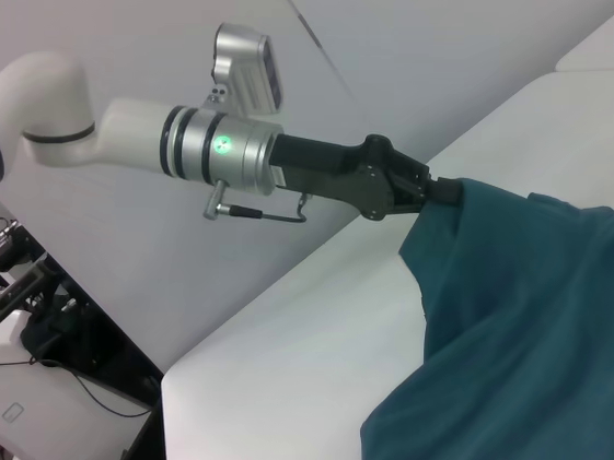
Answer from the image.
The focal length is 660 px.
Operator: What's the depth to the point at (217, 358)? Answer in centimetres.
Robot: 73 cm
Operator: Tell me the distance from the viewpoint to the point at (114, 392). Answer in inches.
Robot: 71 in
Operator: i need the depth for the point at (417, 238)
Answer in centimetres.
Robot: 52 cm
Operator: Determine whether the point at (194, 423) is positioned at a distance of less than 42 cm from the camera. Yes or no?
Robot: No
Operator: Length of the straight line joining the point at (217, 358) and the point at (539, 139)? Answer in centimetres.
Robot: 41 cm
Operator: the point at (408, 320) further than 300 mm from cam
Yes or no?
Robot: Yes
